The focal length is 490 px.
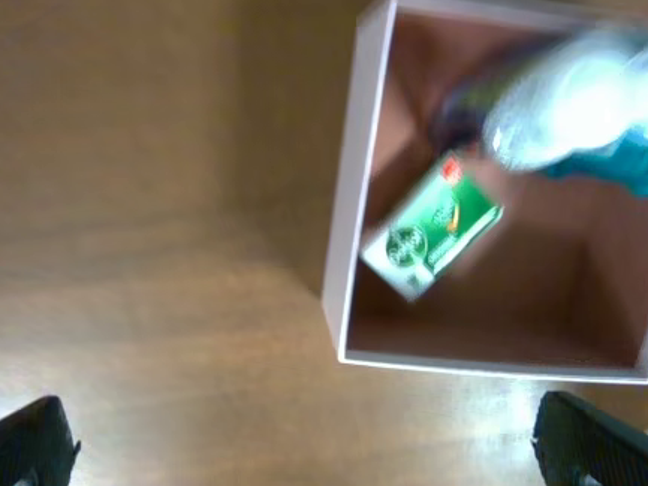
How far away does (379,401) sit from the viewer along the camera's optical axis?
1.256 feet

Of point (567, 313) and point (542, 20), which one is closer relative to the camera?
point (542, 20)

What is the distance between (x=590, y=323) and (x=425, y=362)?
151 millimetres

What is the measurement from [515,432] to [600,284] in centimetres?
14.5

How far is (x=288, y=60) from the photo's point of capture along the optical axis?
317mm

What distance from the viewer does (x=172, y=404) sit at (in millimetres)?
367

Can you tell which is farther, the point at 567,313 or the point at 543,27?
the point at 567,313

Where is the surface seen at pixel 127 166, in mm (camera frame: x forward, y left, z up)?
(323, 132, 51)

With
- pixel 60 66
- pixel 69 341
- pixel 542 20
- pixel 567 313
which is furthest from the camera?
pixel 567 313

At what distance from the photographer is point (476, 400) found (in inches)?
15.41

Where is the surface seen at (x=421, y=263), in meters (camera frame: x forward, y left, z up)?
(0.327, -0.065, -0.014)

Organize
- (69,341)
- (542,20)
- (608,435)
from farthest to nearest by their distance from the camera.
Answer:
(69,341) > (542,20) > (608,435)

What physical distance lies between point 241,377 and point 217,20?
0.251 m

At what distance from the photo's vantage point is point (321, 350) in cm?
36.8

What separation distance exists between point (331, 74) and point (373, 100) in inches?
3.66

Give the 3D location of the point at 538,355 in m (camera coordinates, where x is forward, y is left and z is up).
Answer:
(0.312, -0.137, -0.072)

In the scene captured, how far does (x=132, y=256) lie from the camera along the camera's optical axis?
1.106 ft

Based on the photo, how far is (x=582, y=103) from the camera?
0.204m

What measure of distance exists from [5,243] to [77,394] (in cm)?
12.3

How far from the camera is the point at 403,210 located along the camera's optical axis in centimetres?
32.0

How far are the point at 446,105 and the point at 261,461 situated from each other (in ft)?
0.990

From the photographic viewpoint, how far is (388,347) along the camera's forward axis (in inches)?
11.53
